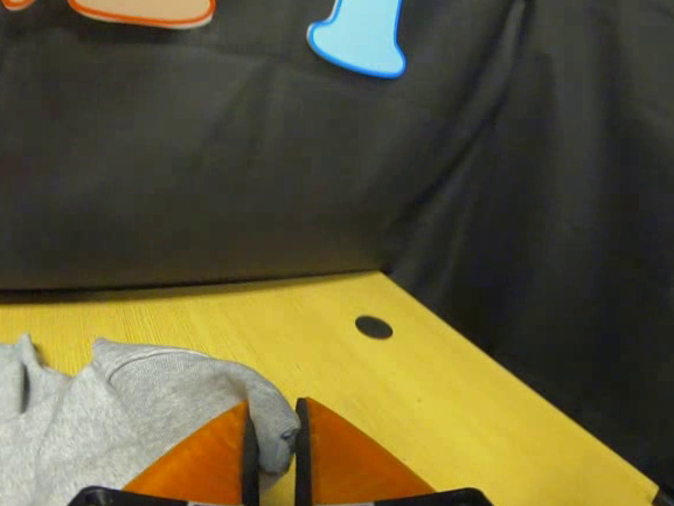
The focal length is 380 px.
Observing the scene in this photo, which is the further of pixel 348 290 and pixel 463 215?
pixel 463 215

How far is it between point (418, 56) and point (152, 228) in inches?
15.18

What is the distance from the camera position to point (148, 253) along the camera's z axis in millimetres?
334

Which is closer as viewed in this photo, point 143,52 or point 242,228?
point 143,52

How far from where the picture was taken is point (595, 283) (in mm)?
554

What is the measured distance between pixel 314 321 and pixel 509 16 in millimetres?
652

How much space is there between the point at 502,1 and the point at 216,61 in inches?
19.93

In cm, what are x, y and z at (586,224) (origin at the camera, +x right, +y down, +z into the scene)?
(45.3, -5.4, 56.2)

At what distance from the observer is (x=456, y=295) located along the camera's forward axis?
70.1 cm

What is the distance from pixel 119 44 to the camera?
22.5 cm

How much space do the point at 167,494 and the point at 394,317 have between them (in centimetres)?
45.5

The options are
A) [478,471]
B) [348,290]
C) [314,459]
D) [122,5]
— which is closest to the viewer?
[314,459]

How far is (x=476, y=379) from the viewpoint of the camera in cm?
42.0

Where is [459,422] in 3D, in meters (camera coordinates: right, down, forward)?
(0.134, 0.198, 0.341)

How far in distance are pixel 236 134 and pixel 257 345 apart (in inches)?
9.67

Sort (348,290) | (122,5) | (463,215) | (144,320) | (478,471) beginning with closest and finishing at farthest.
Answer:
(122,5) < (478,471) < (144,320) < (348,290) < (463,215)

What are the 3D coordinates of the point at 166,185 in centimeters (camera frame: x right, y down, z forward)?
(-15.5, -7.1, 31.3)

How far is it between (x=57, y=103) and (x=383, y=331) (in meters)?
0.452

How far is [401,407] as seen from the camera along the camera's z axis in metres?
0.345

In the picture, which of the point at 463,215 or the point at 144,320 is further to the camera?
the point at 463,215

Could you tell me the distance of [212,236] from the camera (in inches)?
14.54

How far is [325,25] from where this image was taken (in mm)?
323

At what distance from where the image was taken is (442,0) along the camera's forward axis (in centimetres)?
37.8
